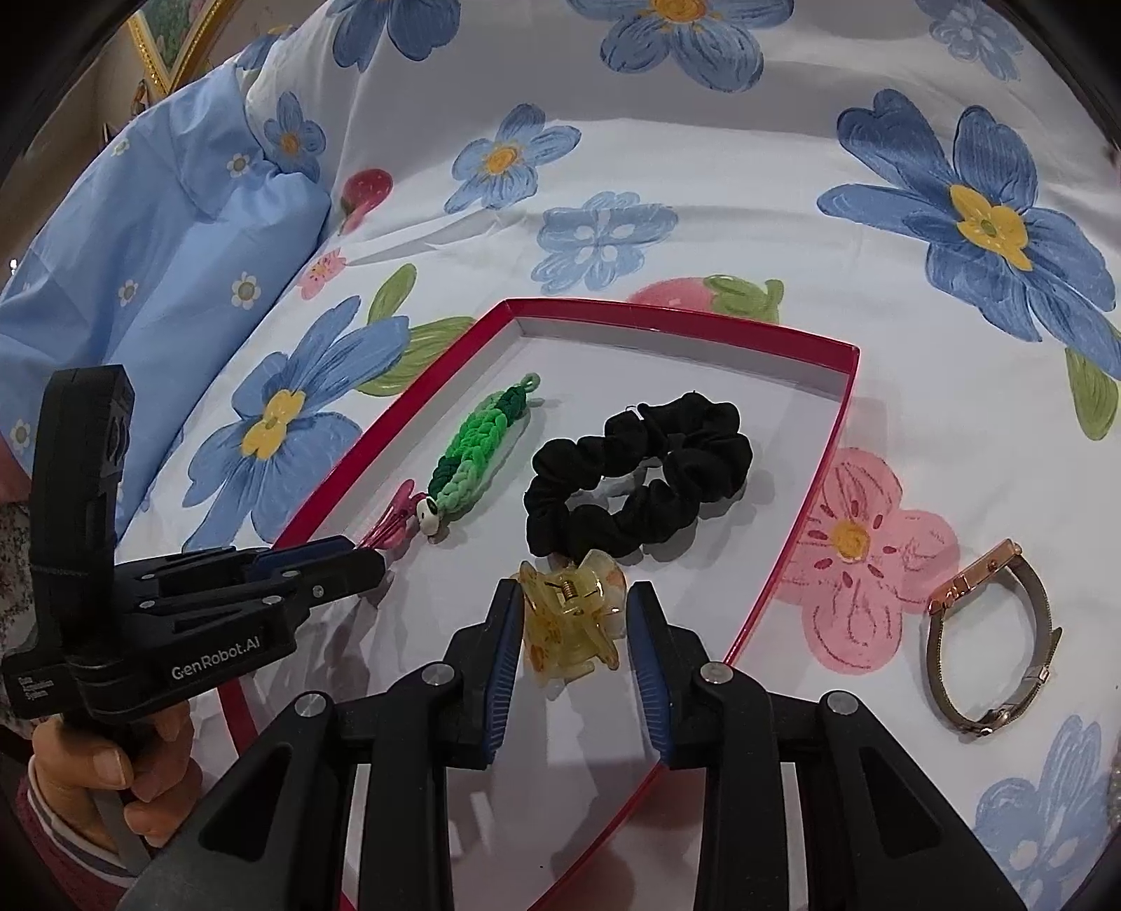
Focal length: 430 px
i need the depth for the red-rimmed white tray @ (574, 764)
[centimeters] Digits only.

11.5

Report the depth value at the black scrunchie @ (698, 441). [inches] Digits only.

5.8

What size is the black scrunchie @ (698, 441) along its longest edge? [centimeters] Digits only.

8.5

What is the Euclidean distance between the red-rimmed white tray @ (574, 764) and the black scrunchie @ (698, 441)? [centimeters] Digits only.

11.6

